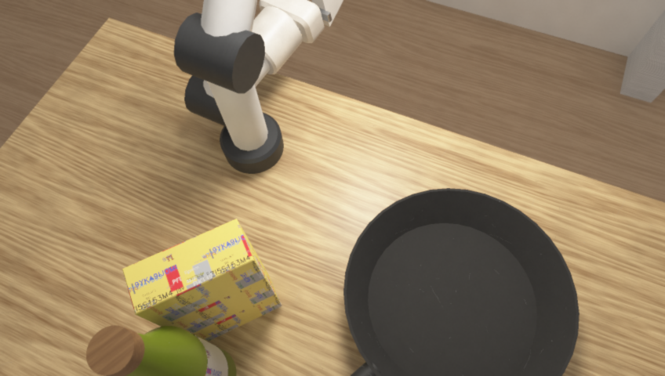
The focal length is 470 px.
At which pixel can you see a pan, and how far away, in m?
[459,291], 0.532 m

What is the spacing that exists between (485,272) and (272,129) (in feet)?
1.007

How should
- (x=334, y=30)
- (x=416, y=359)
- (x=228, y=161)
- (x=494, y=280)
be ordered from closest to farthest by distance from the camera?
(x=416, y=359) < (x=494, y=280) < (x=228, y=161) < (x=334, y=30)

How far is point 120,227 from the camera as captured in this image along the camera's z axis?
0.583 m

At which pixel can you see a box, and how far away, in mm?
(203,283), 370 mm

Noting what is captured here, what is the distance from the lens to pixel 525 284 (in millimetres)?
533

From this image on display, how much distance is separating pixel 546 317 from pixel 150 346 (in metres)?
0.399

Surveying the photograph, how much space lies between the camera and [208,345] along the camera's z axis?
0.431 meters

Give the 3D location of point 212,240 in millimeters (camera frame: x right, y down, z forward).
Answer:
(-97, 43, 383)

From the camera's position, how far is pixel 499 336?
0.510 metres

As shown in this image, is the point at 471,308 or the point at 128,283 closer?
the point at 128,283

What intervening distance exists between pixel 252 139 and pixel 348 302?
22.1cm

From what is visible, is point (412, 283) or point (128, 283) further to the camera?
point (412, 283)

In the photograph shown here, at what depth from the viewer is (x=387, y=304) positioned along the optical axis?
0.528 meters

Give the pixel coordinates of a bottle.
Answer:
(156,353)

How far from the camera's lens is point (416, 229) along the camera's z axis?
56.6cm

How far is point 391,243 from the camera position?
55.9cm

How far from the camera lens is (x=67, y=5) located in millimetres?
1836

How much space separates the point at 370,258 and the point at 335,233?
0.057 meters

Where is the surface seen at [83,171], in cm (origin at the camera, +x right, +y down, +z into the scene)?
(-32.5, -2.2, 61.9)
